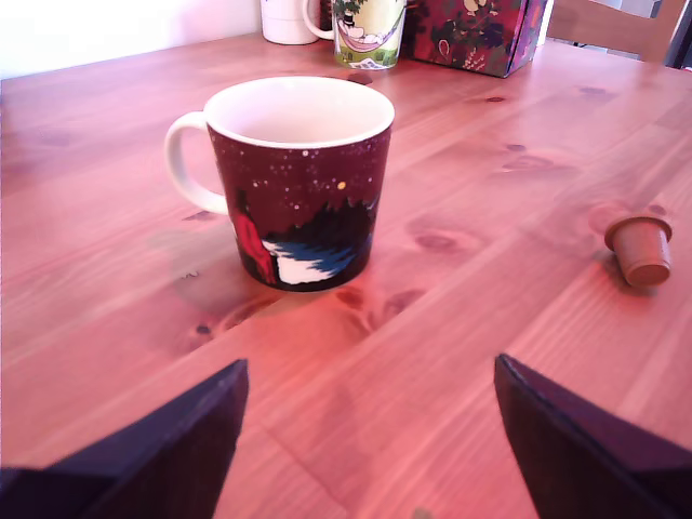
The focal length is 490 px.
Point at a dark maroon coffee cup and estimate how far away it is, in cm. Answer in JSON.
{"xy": [302, 178], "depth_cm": 18.9}
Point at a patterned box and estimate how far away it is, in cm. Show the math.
Location: (475, 31)
Edge pixels: (406, 38), (537, 38)
Size in pixels = 537 - 406 = 131 px
True size ≈ 14.1 cm
Depth = focal length × true size / size in pixels = 490 × 14.1 / 131 = 52.7 cm
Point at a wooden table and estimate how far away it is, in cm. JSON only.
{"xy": [108, 271], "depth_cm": 24.4}
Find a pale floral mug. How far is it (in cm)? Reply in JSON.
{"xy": [368, 31], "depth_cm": 48.9}
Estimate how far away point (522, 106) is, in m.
0.45
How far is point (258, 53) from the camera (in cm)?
55.4
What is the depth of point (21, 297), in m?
0.23
